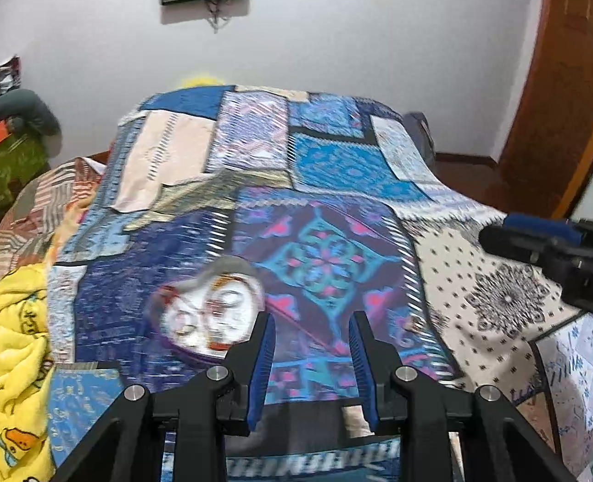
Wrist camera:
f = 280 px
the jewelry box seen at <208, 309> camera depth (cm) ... 21.7
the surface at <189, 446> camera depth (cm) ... 4.9
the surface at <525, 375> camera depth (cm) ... 18.4
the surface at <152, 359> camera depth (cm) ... 20.2
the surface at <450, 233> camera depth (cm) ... 32.4
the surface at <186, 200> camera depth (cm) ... 40.6
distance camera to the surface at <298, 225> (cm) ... 30.7
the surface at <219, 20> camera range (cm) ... 97.8
